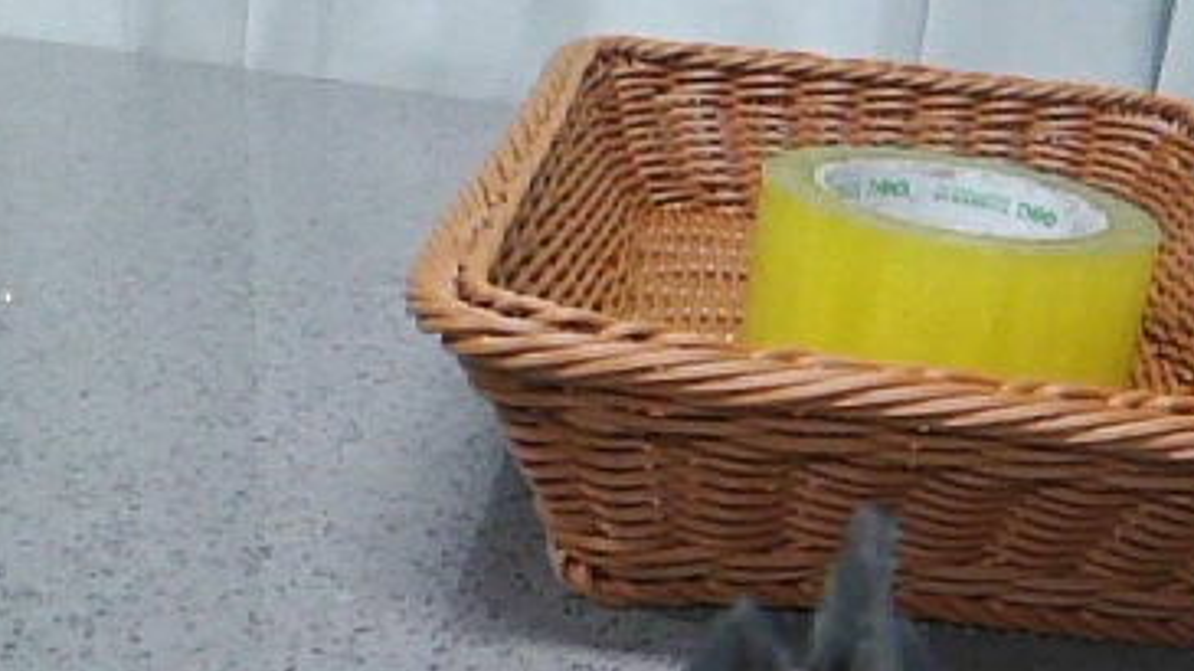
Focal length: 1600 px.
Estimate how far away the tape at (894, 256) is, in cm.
42.0
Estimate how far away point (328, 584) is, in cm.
32.8
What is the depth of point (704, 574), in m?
0.328
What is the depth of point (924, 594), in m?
0.331
